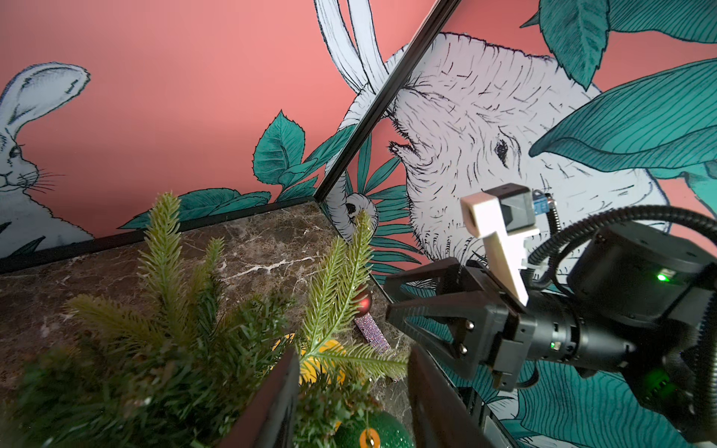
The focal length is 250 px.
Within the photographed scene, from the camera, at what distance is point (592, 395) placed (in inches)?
22.03

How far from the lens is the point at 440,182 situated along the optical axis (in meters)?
0.670

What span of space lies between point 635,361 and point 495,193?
0.162 metres

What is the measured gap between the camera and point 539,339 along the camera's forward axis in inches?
7.75

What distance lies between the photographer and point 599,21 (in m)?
0.449

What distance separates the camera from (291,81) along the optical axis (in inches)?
19.39

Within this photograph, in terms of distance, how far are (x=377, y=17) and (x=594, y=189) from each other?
0.541m

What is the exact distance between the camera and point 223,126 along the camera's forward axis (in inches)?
18.50

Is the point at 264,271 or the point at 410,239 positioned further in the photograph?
the point at 410,239

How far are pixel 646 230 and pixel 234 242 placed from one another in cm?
64.0

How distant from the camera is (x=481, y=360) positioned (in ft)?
0.638

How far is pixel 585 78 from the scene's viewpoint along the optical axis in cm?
47.2

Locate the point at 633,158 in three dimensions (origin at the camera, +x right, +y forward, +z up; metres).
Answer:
(0.512, 0.456, 0.100)

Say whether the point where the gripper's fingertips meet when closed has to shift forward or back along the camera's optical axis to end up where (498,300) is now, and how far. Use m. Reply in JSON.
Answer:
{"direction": "forward", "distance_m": 0.093}

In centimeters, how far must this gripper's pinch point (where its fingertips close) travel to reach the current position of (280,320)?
8.4

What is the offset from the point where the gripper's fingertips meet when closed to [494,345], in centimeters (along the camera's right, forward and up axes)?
(10.9, 9.5, -4.1)

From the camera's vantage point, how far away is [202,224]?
0.577 meters

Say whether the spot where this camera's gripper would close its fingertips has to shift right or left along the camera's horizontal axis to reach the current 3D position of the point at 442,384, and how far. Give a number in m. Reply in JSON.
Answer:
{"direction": "right", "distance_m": 0.026}

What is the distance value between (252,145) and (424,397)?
56.4 centimetres

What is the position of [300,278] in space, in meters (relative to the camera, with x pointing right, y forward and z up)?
(-0.131, 0.631, -0.143)

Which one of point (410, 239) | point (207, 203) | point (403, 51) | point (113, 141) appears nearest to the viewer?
point (113, 141)

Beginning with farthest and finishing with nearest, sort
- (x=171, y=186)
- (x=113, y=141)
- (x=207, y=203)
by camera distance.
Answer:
(x=207, y=203), (x=171, y=186), (x=113, y=141)

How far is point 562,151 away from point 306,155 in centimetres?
58.8

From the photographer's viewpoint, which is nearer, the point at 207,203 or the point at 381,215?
the point at 207,203

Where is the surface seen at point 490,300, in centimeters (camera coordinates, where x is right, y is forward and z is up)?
(10.2, 18.5, -5.7)

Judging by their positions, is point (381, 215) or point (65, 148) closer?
point (65, 148)

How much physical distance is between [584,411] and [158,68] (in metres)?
1.029
